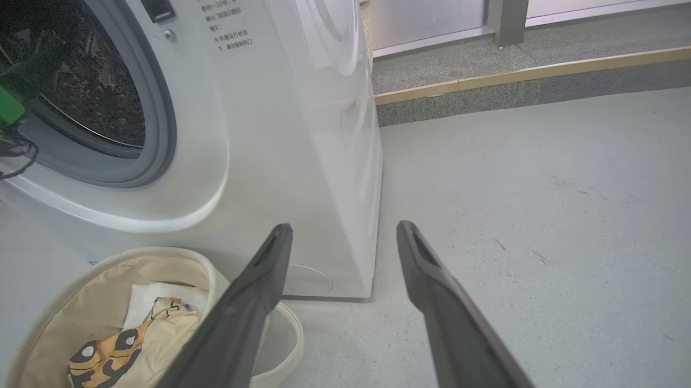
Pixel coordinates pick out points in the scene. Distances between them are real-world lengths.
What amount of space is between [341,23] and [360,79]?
12.7 cm

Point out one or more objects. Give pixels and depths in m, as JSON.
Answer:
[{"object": "basket", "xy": [110, 263], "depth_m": 0.424}, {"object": "washing machine", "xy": [269, 134], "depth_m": 0.245}]

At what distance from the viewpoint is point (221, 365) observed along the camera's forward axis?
5.7 cm

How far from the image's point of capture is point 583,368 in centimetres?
33.6

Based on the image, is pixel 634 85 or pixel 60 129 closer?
pixel 60 129

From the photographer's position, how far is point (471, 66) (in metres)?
0.859

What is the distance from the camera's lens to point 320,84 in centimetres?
26.7

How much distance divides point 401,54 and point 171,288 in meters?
1.040

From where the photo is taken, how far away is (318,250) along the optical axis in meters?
0.367

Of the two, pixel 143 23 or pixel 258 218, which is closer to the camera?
pixel 143 23

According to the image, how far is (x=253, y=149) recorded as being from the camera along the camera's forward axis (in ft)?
0.848

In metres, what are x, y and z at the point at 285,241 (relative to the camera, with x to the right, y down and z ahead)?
(-0.020, 0.017, 0.094)

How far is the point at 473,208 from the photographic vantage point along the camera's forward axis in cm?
58.0

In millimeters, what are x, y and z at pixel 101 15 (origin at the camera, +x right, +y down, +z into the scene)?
(-195, -143, 205)

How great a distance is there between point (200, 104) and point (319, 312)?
390 millimetres

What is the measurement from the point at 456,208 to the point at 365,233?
10.49 inches

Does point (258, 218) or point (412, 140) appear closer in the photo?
point (258, 218)

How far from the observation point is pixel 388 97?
0.856 metres
